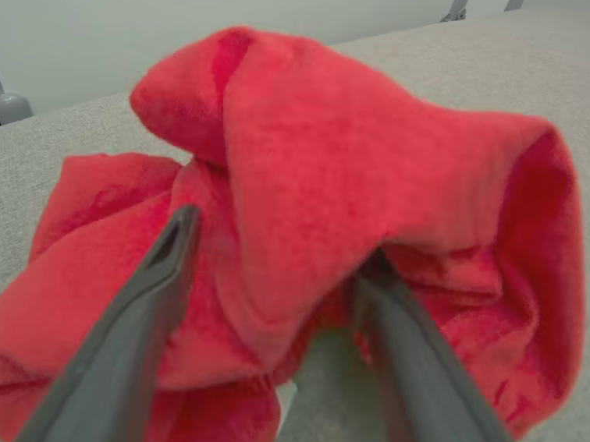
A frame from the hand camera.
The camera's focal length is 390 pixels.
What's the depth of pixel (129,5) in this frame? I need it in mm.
458 millimeters
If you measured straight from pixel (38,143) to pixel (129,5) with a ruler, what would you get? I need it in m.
0.319 meters
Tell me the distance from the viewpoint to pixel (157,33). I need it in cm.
50.5 centimeters
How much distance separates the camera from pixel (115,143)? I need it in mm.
238 millimeters
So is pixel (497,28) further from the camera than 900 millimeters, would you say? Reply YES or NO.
NO
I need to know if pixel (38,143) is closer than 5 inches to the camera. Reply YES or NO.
NO
